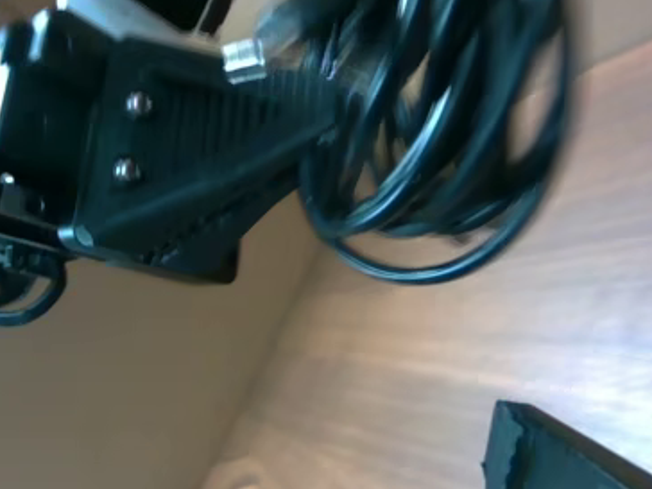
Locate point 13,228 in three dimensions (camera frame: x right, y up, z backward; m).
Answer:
(-0.092, 0.005, -0.159)

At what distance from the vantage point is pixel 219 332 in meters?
1.003

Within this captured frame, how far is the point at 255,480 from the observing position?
0.817 meters

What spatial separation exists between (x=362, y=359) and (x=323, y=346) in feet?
0.393

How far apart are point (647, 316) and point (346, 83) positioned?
39.6cm

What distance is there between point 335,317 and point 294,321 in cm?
14.0

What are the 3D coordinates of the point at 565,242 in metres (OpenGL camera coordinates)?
(0.215, 0.003, -0.566)

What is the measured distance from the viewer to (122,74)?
0.158m

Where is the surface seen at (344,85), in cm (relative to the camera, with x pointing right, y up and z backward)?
(0.4, 4.0, -14.7)

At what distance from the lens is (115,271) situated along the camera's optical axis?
937 mm

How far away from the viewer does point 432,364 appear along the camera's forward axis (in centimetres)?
63.5

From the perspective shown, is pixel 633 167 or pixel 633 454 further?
pixel 633 167

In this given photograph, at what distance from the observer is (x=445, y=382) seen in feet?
1.980

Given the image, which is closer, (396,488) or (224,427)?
(396,488)

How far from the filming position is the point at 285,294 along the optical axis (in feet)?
3.474

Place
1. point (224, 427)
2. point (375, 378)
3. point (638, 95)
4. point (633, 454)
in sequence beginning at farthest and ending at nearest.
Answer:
1. point (224, 427)
2. point (375, 378)
3. point (638, 95)
4. point (633, 454)

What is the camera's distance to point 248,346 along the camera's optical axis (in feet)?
3.353

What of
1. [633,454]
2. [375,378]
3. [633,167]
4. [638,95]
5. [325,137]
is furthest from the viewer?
[375,378]

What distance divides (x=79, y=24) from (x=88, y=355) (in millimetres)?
852

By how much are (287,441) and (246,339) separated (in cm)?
25.7

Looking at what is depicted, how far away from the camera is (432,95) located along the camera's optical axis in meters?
0.144

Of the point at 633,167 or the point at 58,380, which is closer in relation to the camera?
the point at 633,167

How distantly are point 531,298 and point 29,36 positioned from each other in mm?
503
